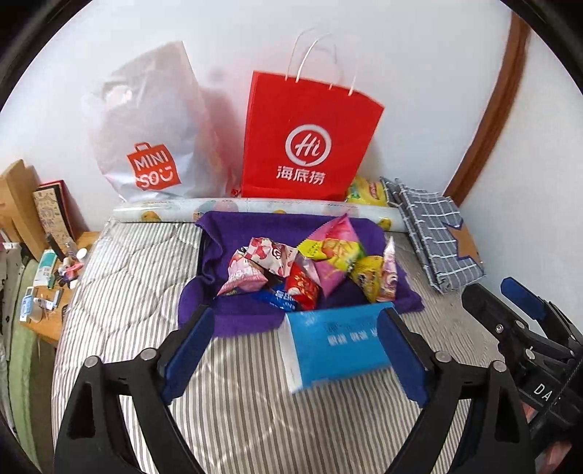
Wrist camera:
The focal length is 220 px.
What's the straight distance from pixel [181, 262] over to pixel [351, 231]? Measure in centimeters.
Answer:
about 27.3 centimeters
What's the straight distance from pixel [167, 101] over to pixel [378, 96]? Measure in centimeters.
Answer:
about 44.2 centimeters
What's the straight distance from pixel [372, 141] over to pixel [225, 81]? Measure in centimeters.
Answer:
about 38.3 centimeters
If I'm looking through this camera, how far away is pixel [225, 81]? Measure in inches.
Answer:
about 13.6 inches
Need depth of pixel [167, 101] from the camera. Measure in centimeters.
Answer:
about 23.5 centimeters
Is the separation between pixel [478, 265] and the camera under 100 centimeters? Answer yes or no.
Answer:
yes
